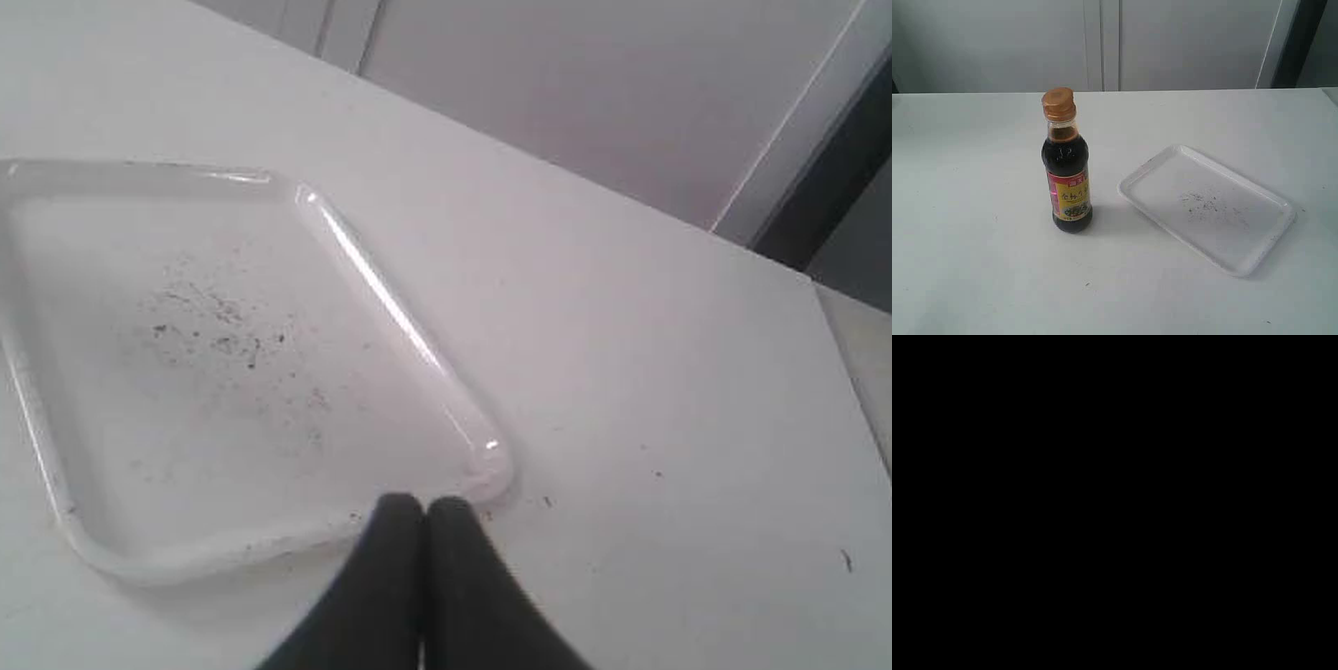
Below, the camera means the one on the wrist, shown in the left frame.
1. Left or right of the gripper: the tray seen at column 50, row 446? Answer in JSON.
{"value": "left"}
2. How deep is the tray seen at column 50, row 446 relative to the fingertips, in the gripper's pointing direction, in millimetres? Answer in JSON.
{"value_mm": 169}
